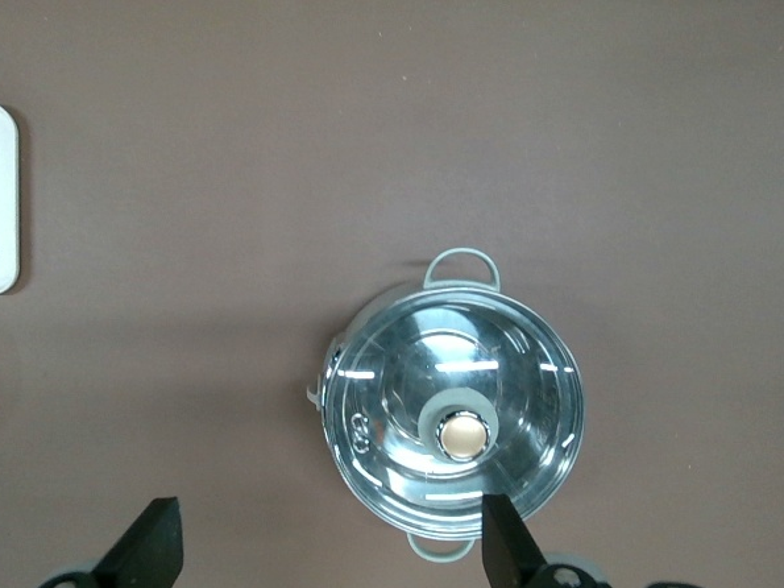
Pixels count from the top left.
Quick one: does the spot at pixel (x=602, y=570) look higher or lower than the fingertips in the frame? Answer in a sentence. In the frame, the spot at pixel (x=602, y=570) appears lower than the fingertips.
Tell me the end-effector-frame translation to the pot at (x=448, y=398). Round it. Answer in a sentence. Move the gripper 8 centimetres to the right, 4 centimetres down and 27 centimetres forward.
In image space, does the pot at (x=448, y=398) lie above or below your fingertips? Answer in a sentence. The pot at (x=448, y=398) appears above the fingertips in the frame.
